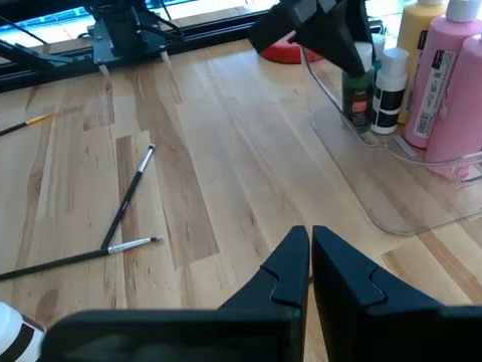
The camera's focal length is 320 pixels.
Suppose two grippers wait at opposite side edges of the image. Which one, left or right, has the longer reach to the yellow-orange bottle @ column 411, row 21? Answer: Left.
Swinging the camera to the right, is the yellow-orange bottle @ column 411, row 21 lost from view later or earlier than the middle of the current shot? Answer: Later.
